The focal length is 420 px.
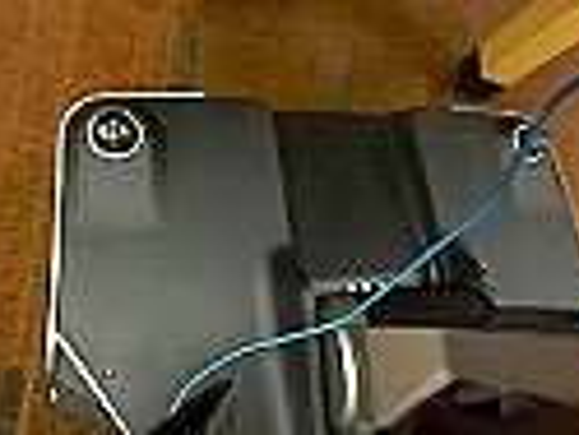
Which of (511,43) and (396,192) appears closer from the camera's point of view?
(396,192)

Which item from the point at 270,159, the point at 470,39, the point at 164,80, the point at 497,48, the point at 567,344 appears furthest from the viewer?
the point at 470,39

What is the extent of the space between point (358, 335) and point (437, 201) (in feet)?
0.839

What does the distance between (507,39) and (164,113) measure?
2.359 feet

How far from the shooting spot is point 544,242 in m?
0.549

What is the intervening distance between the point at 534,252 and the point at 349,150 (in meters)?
0.274

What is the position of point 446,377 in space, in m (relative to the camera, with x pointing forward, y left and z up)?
(0.265, -0.100, -0.102)

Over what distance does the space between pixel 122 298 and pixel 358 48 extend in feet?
2.376

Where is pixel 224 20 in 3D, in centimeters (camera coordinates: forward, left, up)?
(80.5, 12.4, 37.7)

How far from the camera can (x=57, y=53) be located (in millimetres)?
705

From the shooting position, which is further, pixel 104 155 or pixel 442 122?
pixel 442 122

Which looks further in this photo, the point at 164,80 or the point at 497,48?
the point at 497,48

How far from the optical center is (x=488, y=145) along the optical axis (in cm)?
57.1

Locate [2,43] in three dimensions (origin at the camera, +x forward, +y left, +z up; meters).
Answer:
(0.686, 0.464, 0.281)

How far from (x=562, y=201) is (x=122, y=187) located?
0.570 m

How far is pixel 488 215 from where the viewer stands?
1.758 feet

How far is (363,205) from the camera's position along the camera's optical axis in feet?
1.697

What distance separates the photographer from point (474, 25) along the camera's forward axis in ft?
3.269

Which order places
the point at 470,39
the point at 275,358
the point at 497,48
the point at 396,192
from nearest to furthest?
1. the point at 275,358
2. the point at 396,192
3. the point at 497,48
4. the point at 470,39

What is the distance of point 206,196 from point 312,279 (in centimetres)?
14.5

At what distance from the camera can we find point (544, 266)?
0.537 meters

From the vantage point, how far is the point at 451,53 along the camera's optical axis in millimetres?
958

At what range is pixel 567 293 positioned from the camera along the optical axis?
1.758 feet
